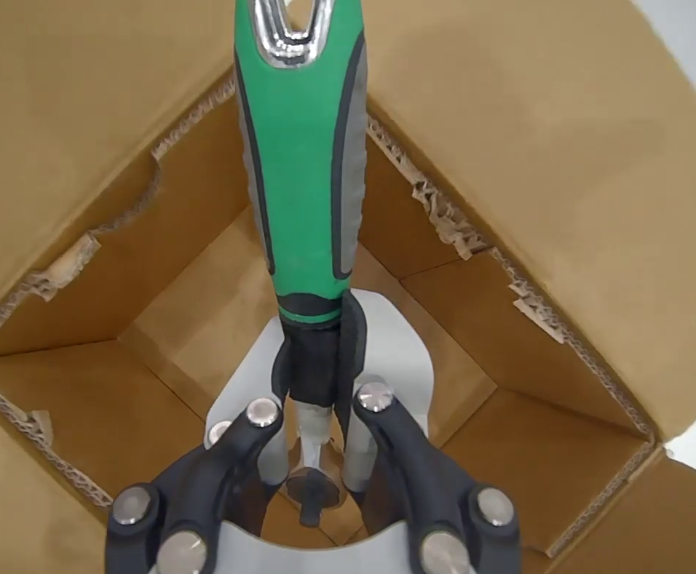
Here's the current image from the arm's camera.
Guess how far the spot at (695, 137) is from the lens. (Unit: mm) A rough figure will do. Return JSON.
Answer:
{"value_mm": 164}
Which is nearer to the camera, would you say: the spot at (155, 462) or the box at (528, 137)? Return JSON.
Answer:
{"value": "box at (528, 137)"}
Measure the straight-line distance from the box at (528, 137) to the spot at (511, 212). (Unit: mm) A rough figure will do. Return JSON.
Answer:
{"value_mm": 35}
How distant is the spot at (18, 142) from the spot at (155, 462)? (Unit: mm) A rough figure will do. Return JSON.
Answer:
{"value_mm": 191}
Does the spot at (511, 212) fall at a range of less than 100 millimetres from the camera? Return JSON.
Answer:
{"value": false}
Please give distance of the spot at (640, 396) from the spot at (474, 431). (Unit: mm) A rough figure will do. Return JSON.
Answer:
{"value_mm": 162}
